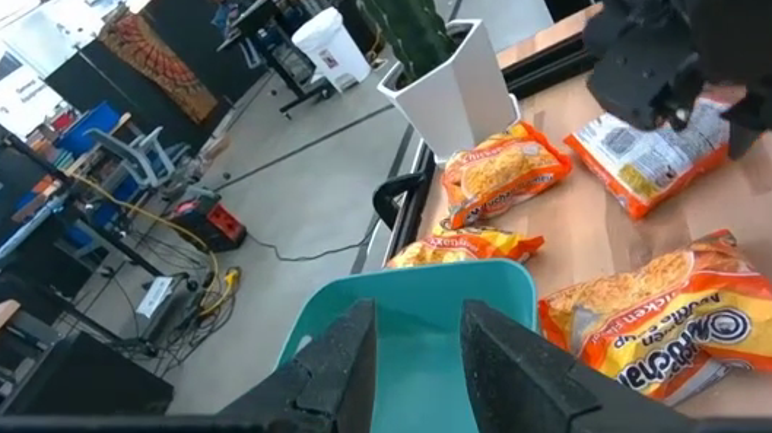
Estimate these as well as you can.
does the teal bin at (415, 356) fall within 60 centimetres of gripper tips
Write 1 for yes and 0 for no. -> 1
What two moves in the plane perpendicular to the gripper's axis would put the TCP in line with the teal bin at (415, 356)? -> 2.4 centimetres right, 18.9 centimetres down
